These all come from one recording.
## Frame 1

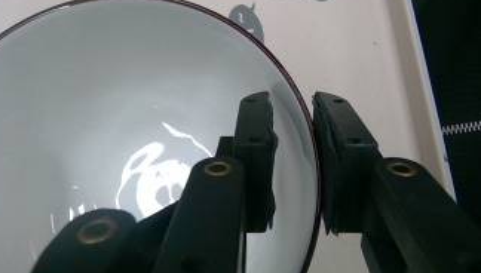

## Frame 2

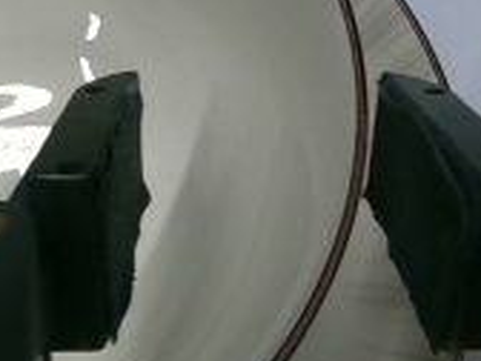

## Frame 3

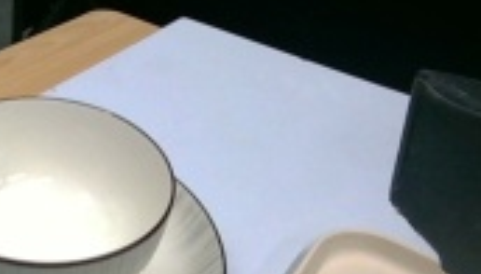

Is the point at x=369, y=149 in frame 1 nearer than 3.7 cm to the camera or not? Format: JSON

{"estimate": false}

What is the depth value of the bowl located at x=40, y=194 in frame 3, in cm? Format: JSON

{"estimate_cm": 30.2}

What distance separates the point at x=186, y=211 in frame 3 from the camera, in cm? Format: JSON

{"estimate_cm": 32.3}

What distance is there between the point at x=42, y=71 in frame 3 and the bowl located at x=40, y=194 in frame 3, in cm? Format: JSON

{"estimate_cm": 23.0}

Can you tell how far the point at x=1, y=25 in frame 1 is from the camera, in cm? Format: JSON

{"estimate_cm": 17.4}

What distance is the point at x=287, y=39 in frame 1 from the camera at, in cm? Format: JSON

{"estimate_cm": 16.9}

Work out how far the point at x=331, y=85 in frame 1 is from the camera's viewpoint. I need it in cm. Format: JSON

{"estimate_cm": 16.3}

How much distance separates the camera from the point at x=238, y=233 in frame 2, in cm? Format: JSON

{"estimate_cm": 13.7}

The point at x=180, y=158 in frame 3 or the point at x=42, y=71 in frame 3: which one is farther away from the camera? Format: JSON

{"estimate": "point at x=42, y=71 in frame 3"}

